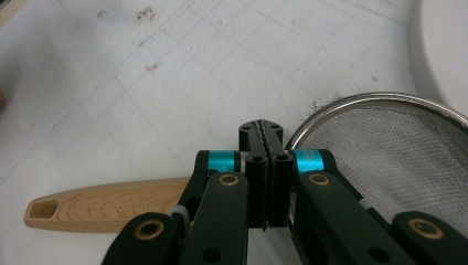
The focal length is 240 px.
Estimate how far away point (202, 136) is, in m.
0.127
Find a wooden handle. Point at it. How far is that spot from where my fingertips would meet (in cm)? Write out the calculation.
Where the fingertips would meet: at (252, 146), depth ≈ 11.2 cm
Wooden handle: at (104, 208), depth ≈ 10.0 cm
Forward = object depth − fingertip depth = 10.0 − 11.2 = -1.2 cm
Right of the fingertips ≈ -6.3 cm
Down from the fingertips ≈ 2.5 cm
Distance = √(forward² + right² + down²) = √((-1.2)² + (-6.3)² + 2.5²) = 6.9 cm
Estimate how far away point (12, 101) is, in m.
0.202
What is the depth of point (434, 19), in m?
0.096
